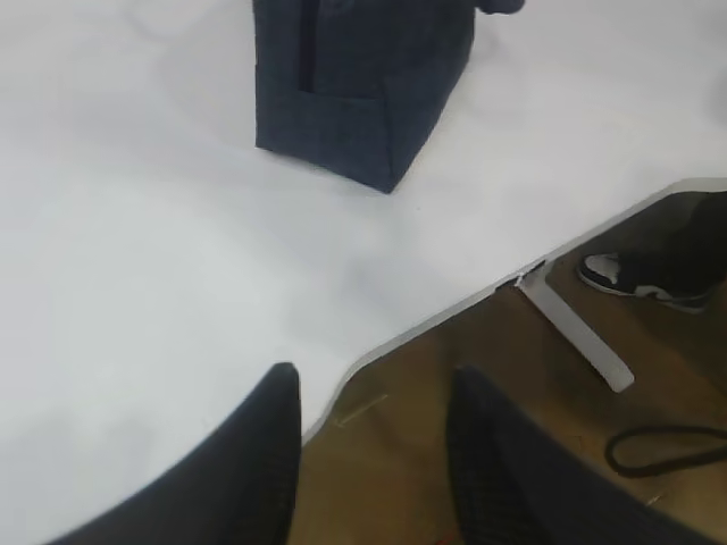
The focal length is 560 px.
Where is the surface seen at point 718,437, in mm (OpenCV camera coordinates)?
(711, 368, 1130)

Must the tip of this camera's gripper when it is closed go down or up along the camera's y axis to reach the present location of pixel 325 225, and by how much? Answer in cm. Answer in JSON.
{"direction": "up", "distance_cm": 5.5}

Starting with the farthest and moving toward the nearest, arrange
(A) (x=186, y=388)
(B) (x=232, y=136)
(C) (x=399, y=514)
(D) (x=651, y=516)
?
(C) (x=399, y=514)
(B) (x=232, y=136)
(A) (x=186, y=388)
(D) (x=651, y=516)

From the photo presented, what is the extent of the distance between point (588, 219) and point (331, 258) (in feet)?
0.69

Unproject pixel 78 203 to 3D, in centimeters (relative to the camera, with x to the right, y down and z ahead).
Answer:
(-22.8, -4.1, 45.1)

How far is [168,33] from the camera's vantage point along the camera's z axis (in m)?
0.60

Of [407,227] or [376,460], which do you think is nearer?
[407,227]

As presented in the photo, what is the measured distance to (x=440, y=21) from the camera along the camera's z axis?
0.39m

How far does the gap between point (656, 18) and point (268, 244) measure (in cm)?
52.3

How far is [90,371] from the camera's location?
14.22 inches

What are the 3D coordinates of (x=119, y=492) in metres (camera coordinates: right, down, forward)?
(-0.137, 0.133, 0.317)

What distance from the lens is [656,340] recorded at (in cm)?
126.9

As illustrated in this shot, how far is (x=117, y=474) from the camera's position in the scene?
12.70 inches

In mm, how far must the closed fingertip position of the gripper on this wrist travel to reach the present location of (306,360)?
256

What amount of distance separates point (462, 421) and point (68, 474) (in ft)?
0.99

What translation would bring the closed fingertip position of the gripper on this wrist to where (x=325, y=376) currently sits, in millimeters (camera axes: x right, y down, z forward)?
(-27, 48, 243)

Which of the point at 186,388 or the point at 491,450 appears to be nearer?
the point at 491,450

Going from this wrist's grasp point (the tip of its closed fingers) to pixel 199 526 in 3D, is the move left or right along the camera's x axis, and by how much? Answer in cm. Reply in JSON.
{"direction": "left", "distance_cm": 2.1}

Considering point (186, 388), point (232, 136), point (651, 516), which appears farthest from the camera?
point (232, 136)

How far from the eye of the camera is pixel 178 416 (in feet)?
1.13

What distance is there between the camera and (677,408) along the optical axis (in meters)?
1.17

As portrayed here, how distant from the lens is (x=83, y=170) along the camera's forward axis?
47.3cm

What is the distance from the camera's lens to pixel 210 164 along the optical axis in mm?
481

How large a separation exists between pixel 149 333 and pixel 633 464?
3.426ft

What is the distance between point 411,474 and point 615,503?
1094 millimetres

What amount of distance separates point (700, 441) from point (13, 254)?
1228 millimetres
